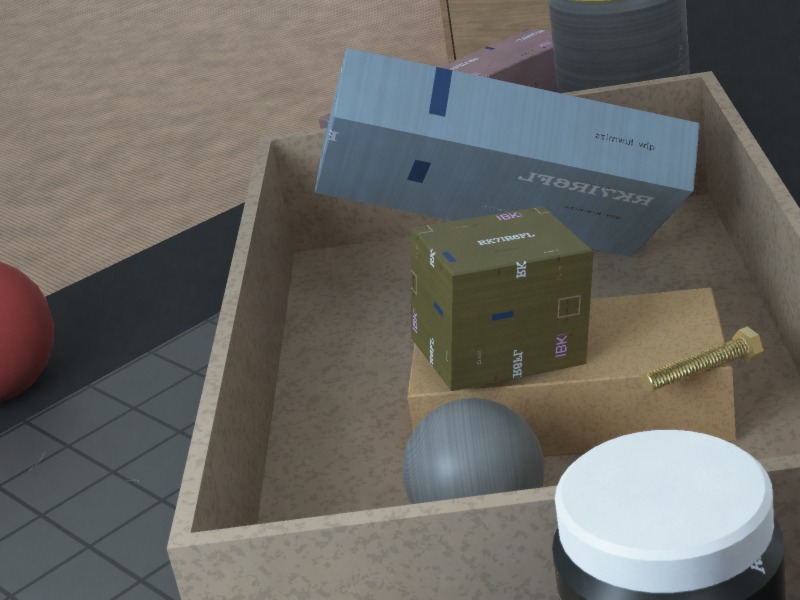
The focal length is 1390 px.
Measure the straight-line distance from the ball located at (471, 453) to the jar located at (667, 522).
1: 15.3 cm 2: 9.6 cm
1
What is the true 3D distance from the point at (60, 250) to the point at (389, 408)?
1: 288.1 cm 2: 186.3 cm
2
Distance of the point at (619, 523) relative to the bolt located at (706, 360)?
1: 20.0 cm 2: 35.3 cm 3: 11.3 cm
1
